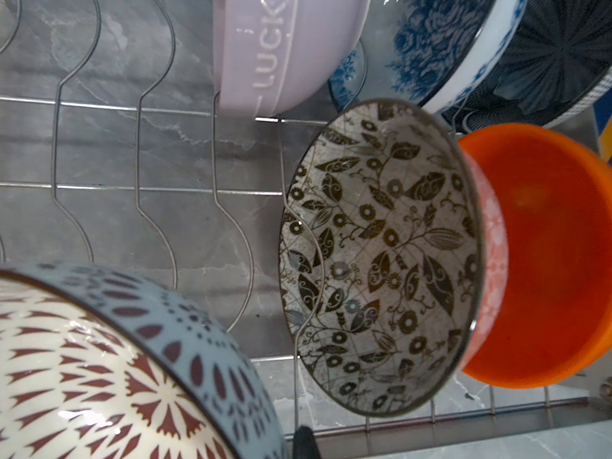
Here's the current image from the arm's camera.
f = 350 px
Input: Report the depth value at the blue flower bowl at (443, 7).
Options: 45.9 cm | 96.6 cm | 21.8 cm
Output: 21.8 cm
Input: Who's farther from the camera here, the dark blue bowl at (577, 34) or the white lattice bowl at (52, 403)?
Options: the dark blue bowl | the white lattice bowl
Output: the dark blue bowl
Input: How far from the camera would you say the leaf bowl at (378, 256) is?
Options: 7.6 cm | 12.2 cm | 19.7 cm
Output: 19.7 cm
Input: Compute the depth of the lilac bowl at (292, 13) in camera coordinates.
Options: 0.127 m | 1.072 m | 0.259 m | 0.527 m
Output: 0.127 m
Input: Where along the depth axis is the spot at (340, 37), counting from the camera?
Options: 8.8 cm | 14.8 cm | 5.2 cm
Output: 14.8 cm
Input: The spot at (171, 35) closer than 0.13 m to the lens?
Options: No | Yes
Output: No
